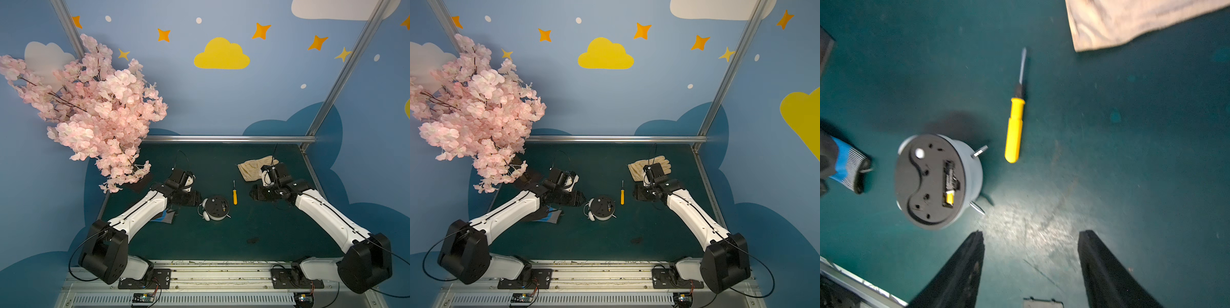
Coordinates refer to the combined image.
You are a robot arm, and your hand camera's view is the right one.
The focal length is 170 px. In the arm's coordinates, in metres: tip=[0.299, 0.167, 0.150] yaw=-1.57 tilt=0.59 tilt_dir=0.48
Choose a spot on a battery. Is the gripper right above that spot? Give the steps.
Battery: pixel (949, 183)
Spot straight below the gripper: (1060, 192)
Gap right in the picture ≈ -0.134 m
Gap up in the picture ≈ 0.012 m
Picture right, in the arm's axes = (cos(yaw), sin(yaw)) = (cos(-1.57), sin(-1.57)) = (0.001, -1.000)
Picture up, in the arm's axes = (-sin(yaw), cos(yaw)) = (1.000, 0.001)
Move = gap right × picture right + gap up × picture up = -0.134 × (0.001, -1.000) + 0.012 × (1.000, 0.001) = (0.012, 0.134) m
Goal = tip + move = (0.299, 0.167) + (0.012, 0.134) = (0.311, 0.301) m
Distance to move = √(0.012² + 0.134²) = 0.135 m
Lined up (within 0.02 m)? 0.135 ≥ 0.02, so no
